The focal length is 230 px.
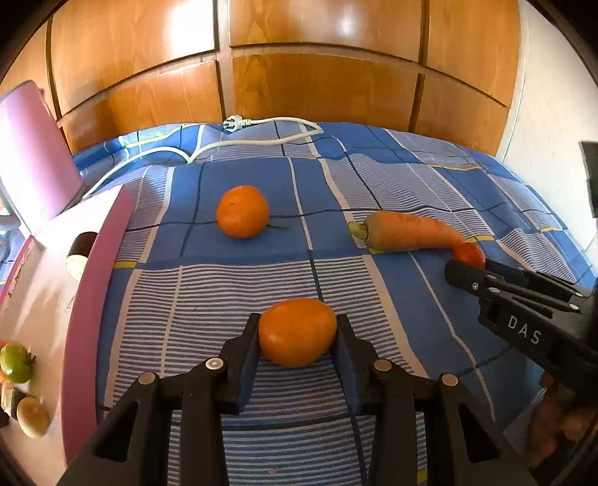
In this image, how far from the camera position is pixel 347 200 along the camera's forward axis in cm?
20.6

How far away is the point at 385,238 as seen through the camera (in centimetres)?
15.2

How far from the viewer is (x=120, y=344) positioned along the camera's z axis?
0.337ft

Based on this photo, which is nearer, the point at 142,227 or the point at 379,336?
the point at 379,336

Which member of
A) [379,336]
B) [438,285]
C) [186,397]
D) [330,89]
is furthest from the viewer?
[330,89]

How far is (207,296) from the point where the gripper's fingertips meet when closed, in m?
0.056

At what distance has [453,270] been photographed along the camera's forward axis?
5.42 inches

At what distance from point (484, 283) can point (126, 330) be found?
0.735 ft

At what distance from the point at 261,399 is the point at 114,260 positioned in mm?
154

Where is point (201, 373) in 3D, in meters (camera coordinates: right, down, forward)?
(-0.035, 0.042, 0.072)

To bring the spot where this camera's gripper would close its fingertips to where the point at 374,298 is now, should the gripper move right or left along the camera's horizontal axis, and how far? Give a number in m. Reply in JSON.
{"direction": "right", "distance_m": 0.049}

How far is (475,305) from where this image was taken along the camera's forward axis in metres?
0.127

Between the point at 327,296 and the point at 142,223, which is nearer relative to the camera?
the point at 327,296

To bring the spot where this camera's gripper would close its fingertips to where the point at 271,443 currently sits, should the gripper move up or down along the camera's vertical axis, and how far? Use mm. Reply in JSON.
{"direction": "down", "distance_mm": 47}

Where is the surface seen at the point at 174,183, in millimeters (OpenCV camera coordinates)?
(-127, -79, 205)

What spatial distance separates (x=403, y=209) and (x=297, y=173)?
0.379 feet

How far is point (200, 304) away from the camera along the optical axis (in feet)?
0.422

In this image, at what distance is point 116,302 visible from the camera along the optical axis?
0.122 metres

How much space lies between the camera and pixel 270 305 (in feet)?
0.432

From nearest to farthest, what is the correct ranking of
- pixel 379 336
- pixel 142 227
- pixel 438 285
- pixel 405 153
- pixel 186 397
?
pixel 186 397 < pixel 379 336 < pixel 438 285 < pixel 142 227 < pixel 405 153

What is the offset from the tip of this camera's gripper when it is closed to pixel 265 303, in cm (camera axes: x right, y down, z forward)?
(-1.8, -0.9, 0.2)

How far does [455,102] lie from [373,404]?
612mm

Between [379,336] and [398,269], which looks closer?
[379,336]

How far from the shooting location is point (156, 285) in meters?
0.136

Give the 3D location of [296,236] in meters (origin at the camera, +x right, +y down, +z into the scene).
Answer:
(0.000, -0.018, 0.173)

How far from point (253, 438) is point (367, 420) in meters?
0.053

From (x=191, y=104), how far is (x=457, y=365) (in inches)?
19.09
